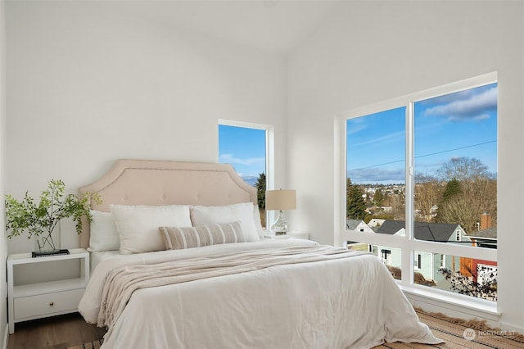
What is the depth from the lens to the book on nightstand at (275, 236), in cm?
432.0
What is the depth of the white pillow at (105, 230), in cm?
338.9
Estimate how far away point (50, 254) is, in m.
3.072
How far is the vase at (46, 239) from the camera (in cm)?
338.5
